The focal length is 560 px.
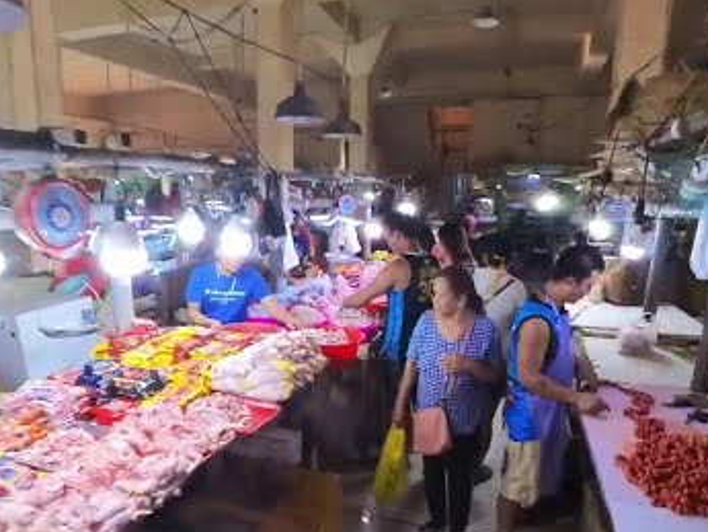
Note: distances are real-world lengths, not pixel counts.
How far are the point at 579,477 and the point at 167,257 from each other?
657 cm

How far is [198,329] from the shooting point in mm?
5328

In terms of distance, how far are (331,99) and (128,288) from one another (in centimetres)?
1216

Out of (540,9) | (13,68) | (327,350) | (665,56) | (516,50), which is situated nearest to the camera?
(327,350)

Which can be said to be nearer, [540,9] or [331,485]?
[331,485]

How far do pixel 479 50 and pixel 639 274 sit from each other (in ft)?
26.4

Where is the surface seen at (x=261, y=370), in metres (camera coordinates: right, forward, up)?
(-0.68, 4.05, -0.78)

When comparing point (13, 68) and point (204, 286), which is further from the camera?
point (13, 68)

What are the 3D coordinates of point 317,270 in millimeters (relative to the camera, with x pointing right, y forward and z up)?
(-551, 8336, -92)

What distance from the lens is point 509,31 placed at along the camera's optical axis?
41.0ft

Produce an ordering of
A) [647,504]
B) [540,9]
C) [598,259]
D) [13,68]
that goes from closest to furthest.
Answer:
[647,504], [598,259], [13,68], [540,9]

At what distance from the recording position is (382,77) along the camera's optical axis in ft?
50.9

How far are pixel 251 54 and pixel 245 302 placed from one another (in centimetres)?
831

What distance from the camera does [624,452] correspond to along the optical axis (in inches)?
124

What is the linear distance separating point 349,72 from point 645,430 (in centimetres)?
1095

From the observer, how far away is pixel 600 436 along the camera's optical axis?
3368mm

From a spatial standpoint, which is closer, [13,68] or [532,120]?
[13,68]

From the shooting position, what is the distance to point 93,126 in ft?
62.9

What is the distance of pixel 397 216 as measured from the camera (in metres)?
6.37

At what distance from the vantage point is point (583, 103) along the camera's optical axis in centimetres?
1588

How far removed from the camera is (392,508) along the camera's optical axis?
4780 mm

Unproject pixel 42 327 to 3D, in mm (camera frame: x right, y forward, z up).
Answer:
(-3479, 6163, -702)

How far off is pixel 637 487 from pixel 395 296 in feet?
9.88
